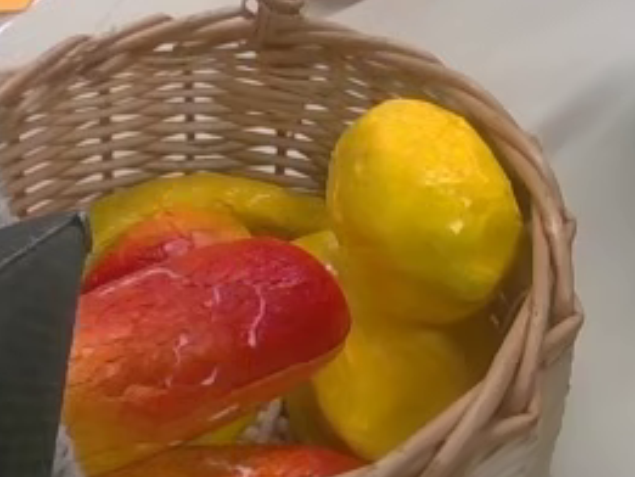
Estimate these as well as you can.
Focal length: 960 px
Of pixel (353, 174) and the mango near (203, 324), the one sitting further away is pixel (353, 174).
